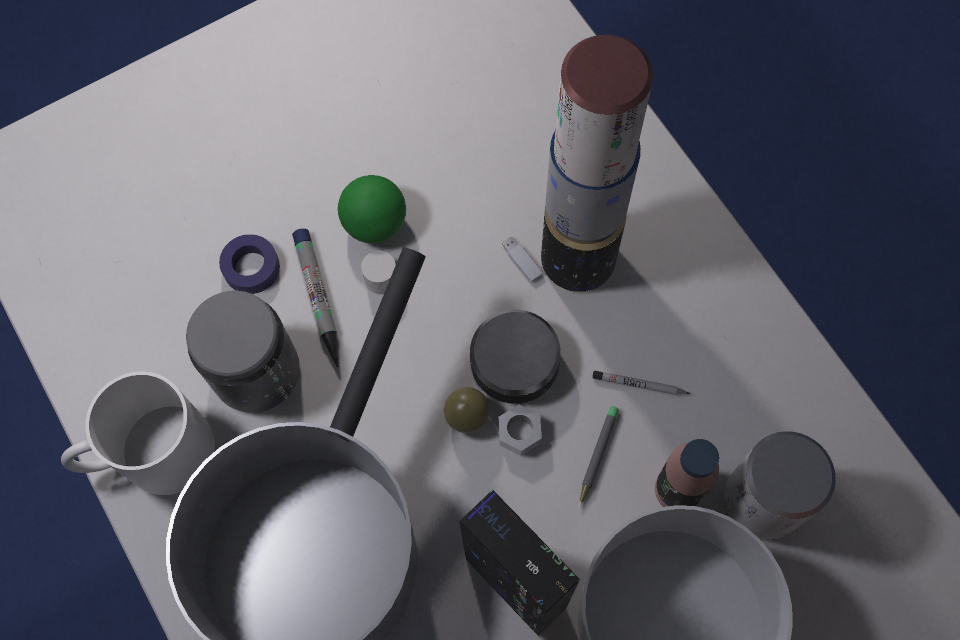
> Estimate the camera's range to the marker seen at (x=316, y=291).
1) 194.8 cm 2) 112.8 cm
2
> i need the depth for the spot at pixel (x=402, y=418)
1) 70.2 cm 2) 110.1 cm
2
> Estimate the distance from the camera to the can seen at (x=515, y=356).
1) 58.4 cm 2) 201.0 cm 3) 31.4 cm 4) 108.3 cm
4
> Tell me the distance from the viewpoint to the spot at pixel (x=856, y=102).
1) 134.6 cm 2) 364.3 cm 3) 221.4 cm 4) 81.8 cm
3
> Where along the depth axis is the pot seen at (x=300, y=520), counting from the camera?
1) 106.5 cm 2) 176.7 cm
1
